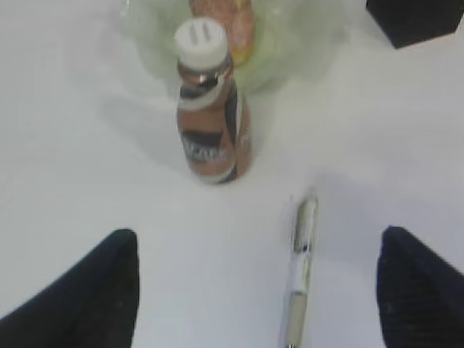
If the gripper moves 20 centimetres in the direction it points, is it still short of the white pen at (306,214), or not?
Yes.
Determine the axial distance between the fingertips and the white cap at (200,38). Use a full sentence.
Measured along the approach axis, the fingertips are short of the white cap at (200,38) by 20.3 centimetres.
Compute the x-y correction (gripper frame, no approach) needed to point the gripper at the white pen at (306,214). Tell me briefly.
You'd move 4.4 centimetres right and 13.3 centimetres down.
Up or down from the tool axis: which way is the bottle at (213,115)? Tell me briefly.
You'd move down.
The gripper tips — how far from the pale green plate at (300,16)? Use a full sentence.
The Euclidean distance from the gripper fingertips to the pale green plate at (300,16) is 43.0 centimetres.
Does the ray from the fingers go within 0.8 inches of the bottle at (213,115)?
No.
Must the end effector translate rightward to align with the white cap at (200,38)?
No.
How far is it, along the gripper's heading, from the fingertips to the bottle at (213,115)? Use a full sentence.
The fingertips would draw level with the bottle at (213,115) after a forward move of 22.6 centimetres.
